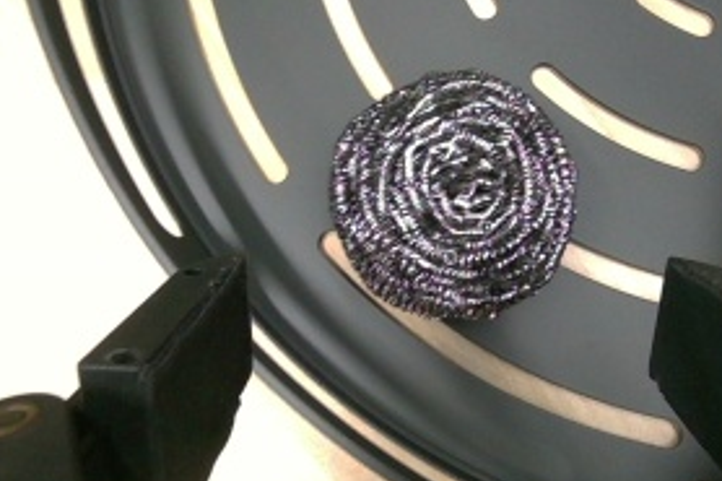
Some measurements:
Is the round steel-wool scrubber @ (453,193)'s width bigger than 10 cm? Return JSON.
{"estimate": false}
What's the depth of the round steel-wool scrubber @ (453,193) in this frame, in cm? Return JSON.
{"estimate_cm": 13.1}
